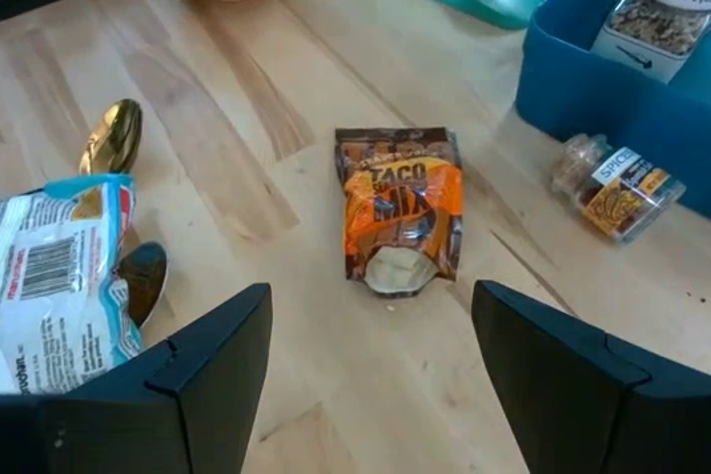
**Question:** How far apart sideways are the gripper tips and the spoon located at (111, 149), and in what direction?
A) 0.155 metres left B) 0.155 metres right
**Answer:** A

**Question:** From the wrist camera's point of view, how high or low is the spoon located at (111, 149) relative to the gripper's aim, in meters?
**Answer:** 0.009 metres up

**Question:** In the eye-in-hand camera, how far vertically is the white-capped jar located at (655, 27) from the gripper's approach line?
A) 0.075 metres up B) 0.075 metres down
**Answer:** A

**Question:** What's the distance from the claw tips to the packet located at (398, 163)?
A) 0.358 metres B) 0.176 metres C) 1.483 metres D) 0.729 metres
**Answer:** B

**Question:** How far left or right of the fingertips is the white-capped jar located at (655, 27)?
A) 0.139 metres left B) 0.139 metres right
**Answer:** B

